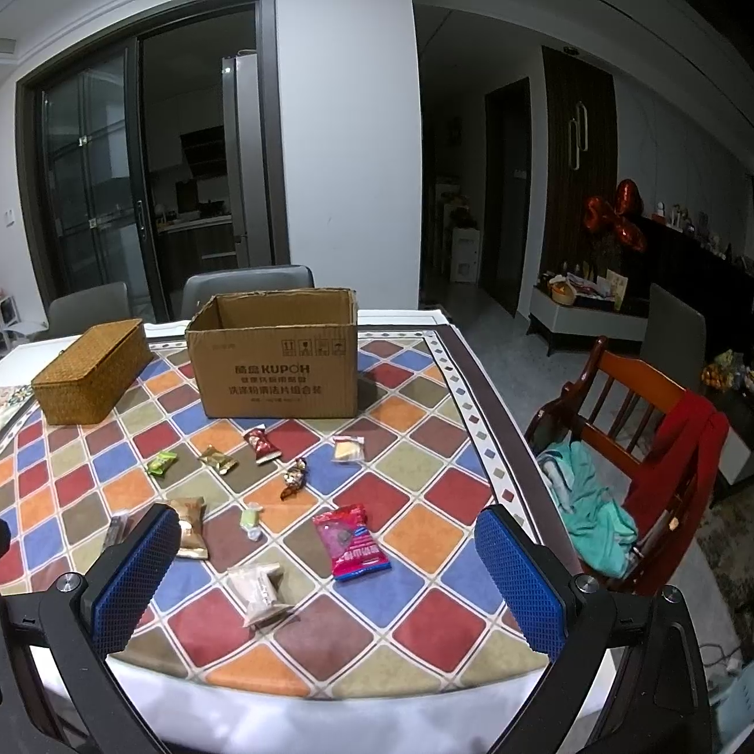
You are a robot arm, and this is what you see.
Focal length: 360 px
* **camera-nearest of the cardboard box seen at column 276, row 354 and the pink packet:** pink packet
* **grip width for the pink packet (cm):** 5
